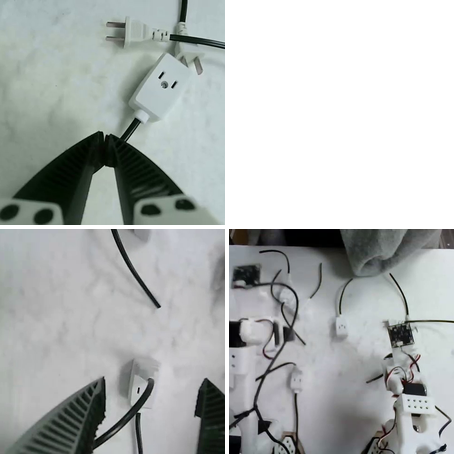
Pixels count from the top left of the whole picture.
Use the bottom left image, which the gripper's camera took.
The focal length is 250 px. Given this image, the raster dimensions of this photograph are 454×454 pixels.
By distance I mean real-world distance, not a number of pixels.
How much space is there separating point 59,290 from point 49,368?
8.0cm

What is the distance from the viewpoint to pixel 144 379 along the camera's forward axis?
0.262 m

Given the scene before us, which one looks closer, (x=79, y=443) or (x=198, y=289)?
(x=79, y=443)

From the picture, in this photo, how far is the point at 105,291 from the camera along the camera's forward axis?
253mm

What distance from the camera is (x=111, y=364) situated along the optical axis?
263 millimetres

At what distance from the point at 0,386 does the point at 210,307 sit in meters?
0.230

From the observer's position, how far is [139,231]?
23.4 cm

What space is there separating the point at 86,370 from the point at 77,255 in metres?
0.116

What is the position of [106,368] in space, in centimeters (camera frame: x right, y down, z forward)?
(-0.6, 2.8, 26.3)

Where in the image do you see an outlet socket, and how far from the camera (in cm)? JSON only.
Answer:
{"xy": [137, 376], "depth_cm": 26.2}

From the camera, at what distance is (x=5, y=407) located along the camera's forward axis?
26.6 cm

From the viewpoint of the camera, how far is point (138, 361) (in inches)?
10.32

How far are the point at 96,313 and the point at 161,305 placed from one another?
0.067m

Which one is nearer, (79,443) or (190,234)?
(79,443)

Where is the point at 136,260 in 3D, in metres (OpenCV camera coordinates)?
(0.024, -0.081, 0.250)

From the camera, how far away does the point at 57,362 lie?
0.261 metres

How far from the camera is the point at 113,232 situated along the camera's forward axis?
0.720 feet
